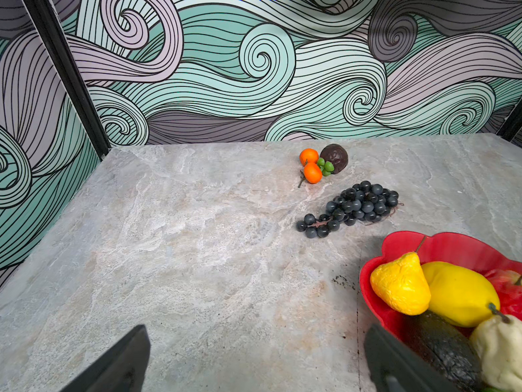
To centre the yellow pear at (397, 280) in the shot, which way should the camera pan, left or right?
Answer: Right.
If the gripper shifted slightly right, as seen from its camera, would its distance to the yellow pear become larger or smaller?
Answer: Smaller.
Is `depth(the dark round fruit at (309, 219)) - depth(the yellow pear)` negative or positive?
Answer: Positive.
